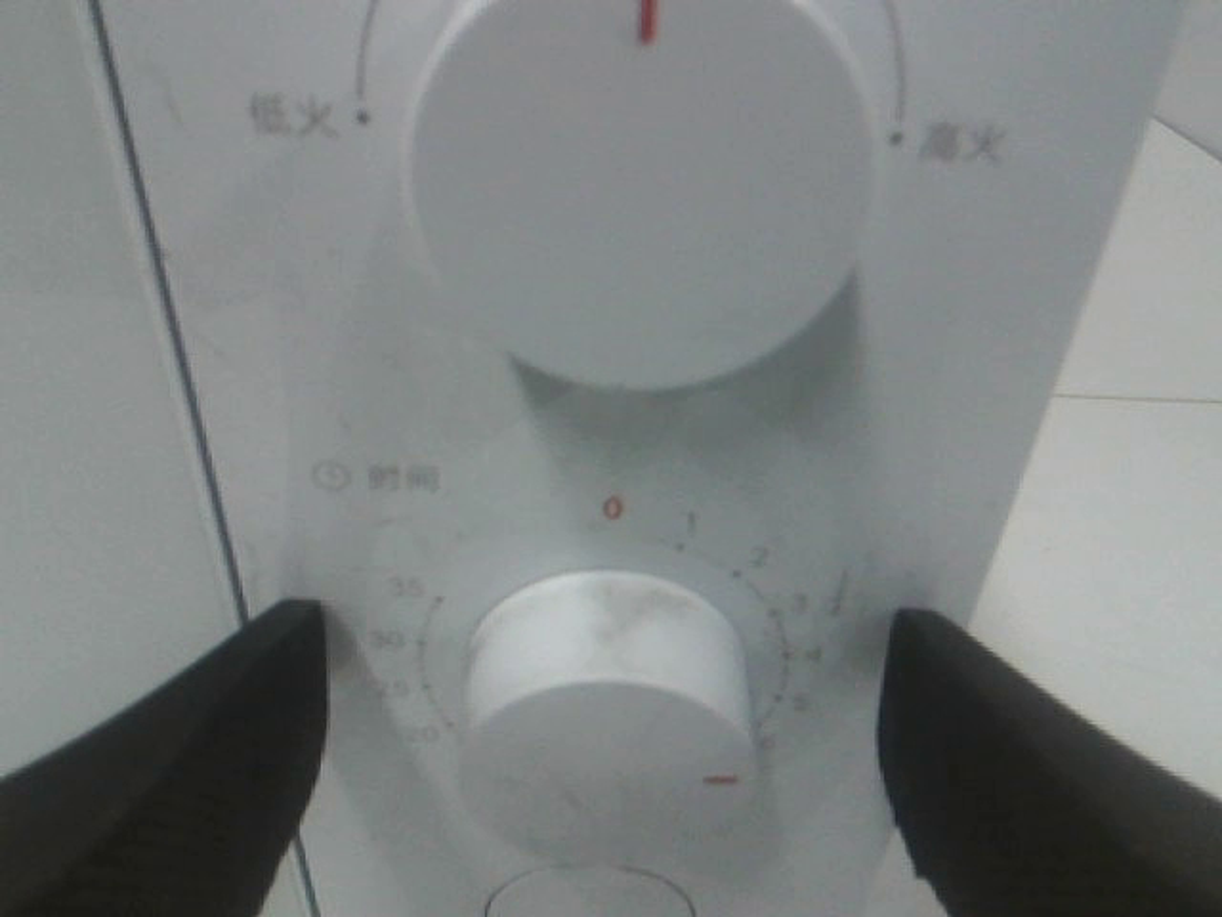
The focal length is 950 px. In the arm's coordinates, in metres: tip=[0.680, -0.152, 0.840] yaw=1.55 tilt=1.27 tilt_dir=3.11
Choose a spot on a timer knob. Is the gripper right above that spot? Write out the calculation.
Timer knob: pixel (608, 677)
Going straight down, the gripper lands at: (613, 671)
Gap right in the image ≈ -0.001 m
Gap up in the image ≈ -0.009 m
Image right, in the arm's axes = (cos(yaw), sin(yaw)) = (cos(1.55), sin(1.55)) = (0.021, 1.000)
Image up, in the arm's axes = (-sin(yaw), cos(yaw)) = (-1.000, 0.021)
Move = gap right · image right + gap up · image up = -0.001 · (0.021, 1.000) + (-0.009) · (-1.000, 0.021) = (0.009, -0.001) m
New position = tip + move = (0.680, -0.152) + (0.009, -0.001) = (0.689, -0.153) m
Distance to move = √(0.009² + (-0.001)²) = 0.009 m
Lined up (within 0.02 m)? 0.009 < 0.02, so yes
